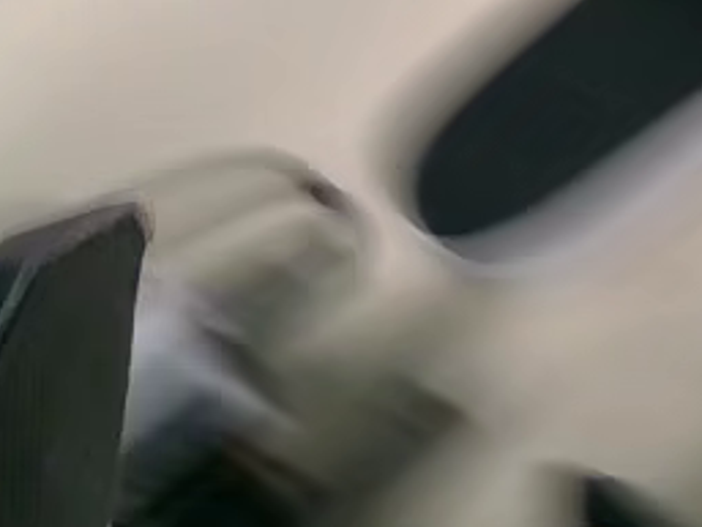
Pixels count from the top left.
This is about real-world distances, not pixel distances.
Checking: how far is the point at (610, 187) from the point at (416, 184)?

62 mm

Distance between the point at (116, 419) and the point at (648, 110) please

222 mm

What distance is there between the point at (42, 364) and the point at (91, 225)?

20 mm

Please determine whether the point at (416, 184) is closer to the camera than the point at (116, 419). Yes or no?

no

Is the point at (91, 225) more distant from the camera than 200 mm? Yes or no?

no

